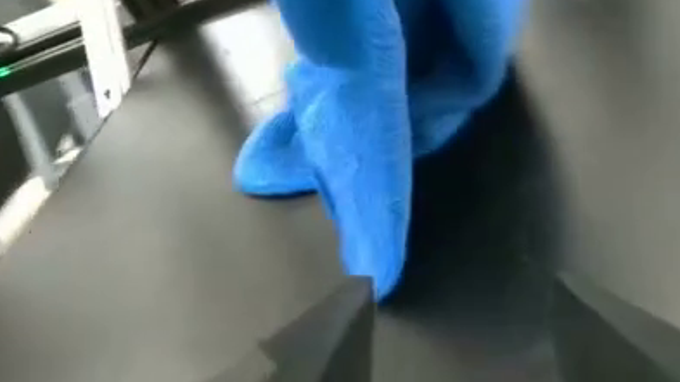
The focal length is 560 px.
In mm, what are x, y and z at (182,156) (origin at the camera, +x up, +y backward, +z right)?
(20, -338, -89)

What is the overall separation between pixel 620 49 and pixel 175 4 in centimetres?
38.0

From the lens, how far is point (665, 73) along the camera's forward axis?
0.213 m

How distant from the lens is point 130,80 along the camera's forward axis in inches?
18.01

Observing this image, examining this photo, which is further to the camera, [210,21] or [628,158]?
[210,21]

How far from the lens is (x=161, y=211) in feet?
1.005

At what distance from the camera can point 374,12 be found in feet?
0.535

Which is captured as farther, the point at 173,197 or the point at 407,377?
the point at 173,197

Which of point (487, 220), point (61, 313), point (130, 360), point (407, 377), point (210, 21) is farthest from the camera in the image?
point (210, 21)

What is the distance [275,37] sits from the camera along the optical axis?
400 millimetres

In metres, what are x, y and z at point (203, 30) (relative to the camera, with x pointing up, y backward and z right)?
(0.130, -0.472, -0.109)

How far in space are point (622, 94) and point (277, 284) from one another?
0.159 metres

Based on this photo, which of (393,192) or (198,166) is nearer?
(393,192)

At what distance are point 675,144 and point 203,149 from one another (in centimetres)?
24.5

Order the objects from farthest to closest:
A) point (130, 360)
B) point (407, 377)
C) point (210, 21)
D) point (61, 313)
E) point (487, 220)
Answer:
point (210, 21)
point (61, 313)
point (130, 360)
point (487, 220)
point (407, 377)

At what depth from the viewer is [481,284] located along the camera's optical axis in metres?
0.186

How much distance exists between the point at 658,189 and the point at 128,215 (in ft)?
0.856

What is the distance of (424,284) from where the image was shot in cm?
19.7

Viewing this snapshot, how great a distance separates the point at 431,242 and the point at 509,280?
3.6cm

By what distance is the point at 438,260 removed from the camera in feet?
0.664

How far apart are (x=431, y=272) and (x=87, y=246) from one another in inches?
7.89

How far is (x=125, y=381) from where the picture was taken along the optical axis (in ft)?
0.756

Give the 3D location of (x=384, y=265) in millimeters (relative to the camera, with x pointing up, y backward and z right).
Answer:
(-25, -186, 15)
